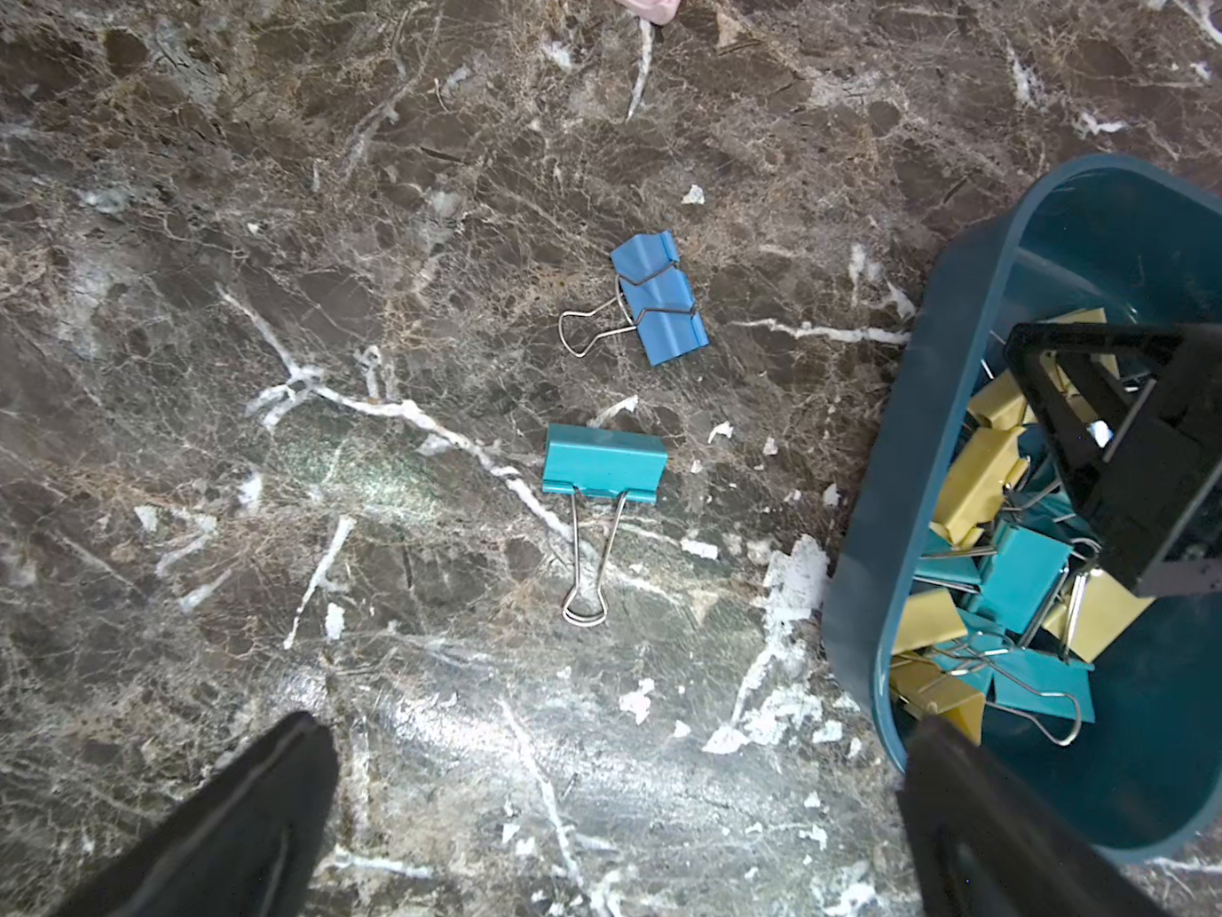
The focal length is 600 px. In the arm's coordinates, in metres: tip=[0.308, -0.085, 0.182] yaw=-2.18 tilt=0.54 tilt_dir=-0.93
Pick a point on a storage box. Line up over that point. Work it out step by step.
Storage box: at (870, 521)
Where the gripper would land: (542, 550)
Gap right in the picture ~ 0.134 m
Gap up in the picture ~ 0.012 m
Picture right, in the arm's axes = (cos(yaw), sin(yaw)) = (cos(-2.18), sin(-2.18)) = (-0.572, -0.820)
Picture up, in the arm's axes = (-sin(yaw), cos(yaw)) = (0.820, -0.572)
Move = gap right * picture right + gap up * picture up = 0.134 * (-0.572, -0.820) + 0.012 * (0.820, -0.572) = (-0.067, -0.117) m
Target = tip + move = (0.308, -0.085) + (-0.067, -0.117) = (0.241, -0.202) m
Distance to move = sqrt((-0.067)**2 + (-0.117)**2) = 0.135 m
Lined up before the move (within 0.02 m)? 0.135 >= 0.02, so no
